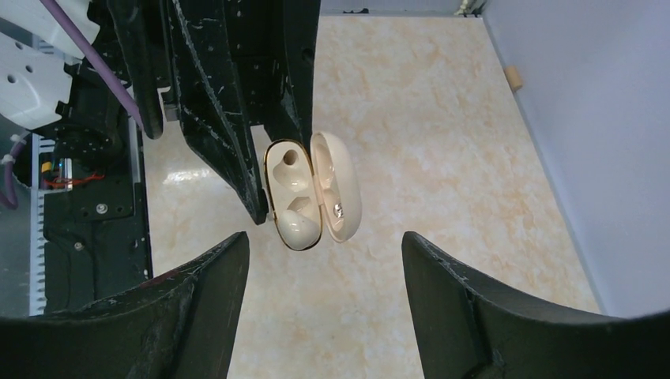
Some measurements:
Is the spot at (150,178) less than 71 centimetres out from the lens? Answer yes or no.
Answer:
yes
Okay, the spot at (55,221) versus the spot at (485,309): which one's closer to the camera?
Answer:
spot at (485,309)
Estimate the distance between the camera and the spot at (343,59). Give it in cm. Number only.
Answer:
63.5
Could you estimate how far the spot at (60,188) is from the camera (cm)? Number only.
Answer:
45.1
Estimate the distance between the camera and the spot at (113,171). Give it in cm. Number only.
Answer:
46.8
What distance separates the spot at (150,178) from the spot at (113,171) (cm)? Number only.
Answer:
4.7
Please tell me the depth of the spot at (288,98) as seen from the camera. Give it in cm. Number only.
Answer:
18.1
